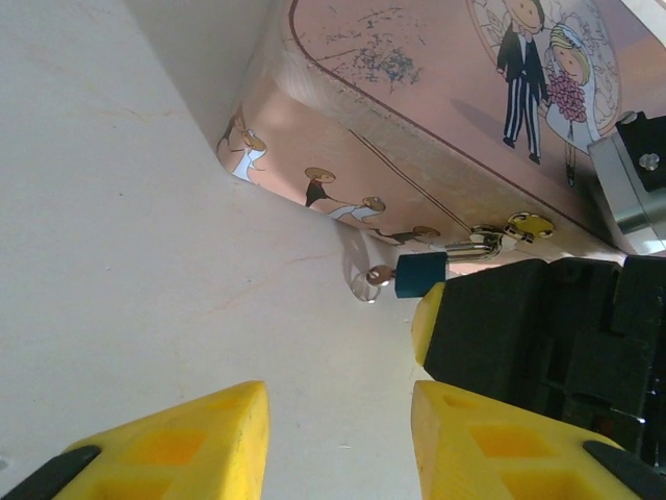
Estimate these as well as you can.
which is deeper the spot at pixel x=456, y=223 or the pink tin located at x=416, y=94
spot at pixel x=456, y=223

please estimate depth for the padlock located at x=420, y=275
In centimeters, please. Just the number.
19.0

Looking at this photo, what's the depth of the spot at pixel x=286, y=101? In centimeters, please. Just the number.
13.5

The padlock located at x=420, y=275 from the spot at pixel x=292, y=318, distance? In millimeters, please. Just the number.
63

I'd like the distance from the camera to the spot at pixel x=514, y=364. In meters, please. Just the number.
0.135

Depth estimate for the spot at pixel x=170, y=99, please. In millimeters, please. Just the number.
186

